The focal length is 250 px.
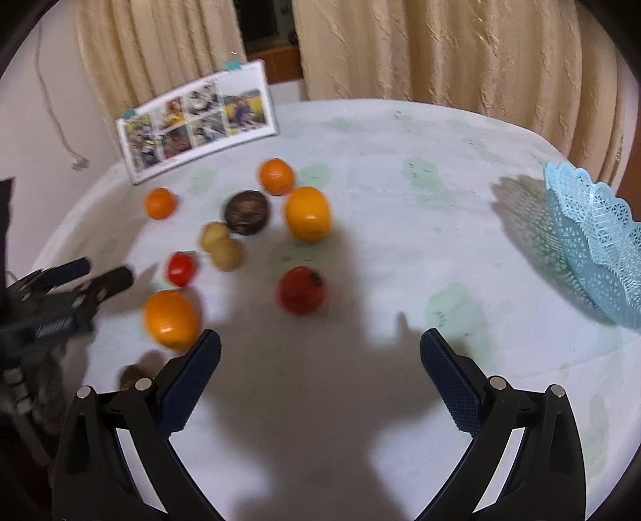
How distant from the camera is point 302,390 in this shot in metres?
0.121

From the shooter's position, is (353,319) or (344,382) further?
(353,319)

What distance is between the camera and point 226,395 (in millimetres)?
121

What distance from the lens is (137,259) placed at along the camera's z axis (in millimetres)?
212

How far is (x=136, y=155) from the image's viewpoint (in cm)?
33.2

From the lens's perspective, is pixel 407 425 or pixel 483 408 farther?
pixel 407 425

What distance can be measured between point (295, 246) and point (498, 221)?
18.7 centimetres

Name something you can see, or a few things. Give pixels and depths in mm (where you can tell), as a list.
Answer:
- dark red round tomato (301, 291): 137 mm
- large orange persimmon-like fruit (307, 213): 173 mm
- dark brown round fruit (245, 213): 197 mm
- small bright red tomato (181, 269): 167 mm
- light blue perforated plastic basket (593, 241)
- propped photo collage board (196, 120): 333 mm

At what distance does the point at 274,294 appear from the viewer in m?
0.165

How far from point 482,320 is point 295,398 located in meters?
0.122

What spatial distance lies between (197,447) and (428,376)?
0.137m

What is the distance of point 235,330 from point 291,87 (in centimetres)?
75.3

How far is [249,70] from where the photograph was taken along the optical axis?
0.305 meters

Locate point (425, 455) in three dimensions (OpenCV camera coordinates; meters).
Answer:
(0.054, 0.096, 0.086)

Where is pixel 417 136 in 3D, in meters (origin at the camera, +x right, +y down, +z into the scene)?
(0.149, -0.190, 0.313)

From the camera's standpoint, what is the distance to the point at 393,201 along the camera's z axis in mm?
214

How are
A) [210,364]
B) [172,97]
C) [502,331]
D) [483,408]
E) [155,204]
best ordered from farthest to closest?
[172,97], [155,204], [502,331], [210,364], [483,408]

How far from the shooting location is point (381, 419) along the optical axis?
10.4 cm
